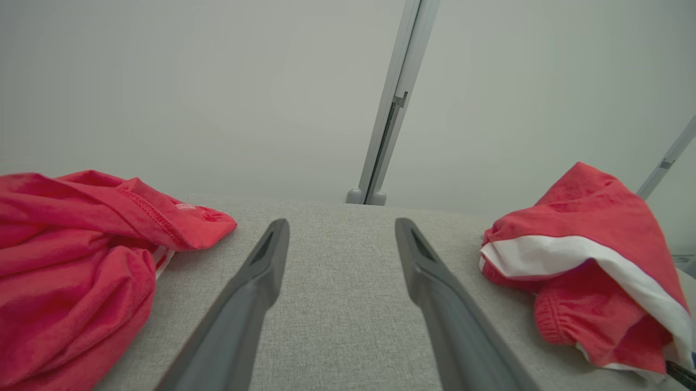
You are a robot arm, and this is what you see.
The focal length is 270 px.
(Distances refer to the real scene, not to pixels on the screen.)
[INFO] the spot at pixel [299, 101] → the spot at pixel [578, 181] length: 0.51 m
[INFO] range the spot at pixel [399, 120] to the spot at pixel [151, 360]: 0.63 m
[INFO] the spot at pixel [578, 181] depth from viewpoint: 0.27 m
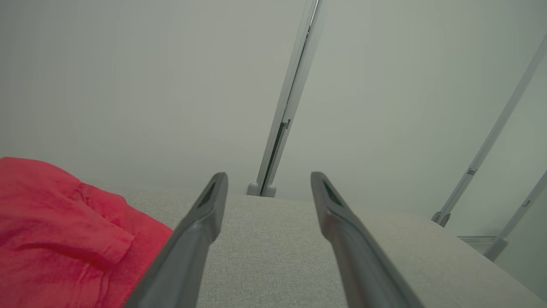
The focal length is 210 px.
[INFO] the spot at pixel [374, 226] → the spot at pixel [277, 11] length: 0.62 m
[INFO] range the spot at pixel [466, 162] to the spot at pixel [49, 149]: 1.66 m
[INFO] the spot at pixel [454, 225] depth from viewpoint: 1.18 m
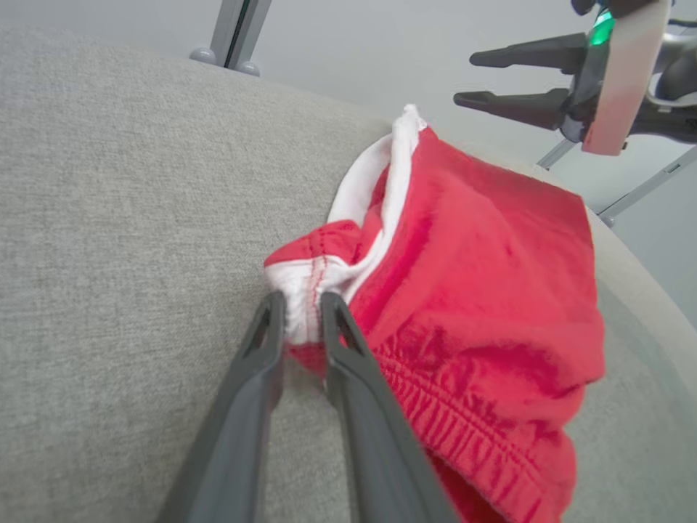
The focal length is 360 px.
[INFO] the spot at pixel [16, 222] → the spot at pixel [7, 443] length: 0.07 m
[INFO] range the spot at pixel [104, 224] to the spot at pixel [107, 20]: 0.49 m
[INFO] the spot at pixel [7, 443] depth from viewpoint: 0.07 m
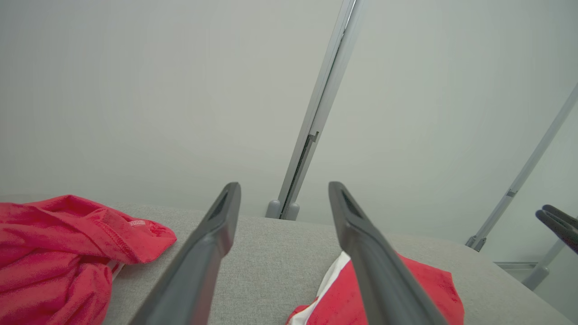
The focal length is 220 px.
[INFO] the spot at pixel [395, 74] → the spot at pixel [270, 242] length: 0.62 m
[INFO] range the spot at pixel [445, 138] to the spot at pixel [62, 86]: 1.14 m
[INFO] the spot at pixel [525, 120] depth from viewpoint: 0.83 m
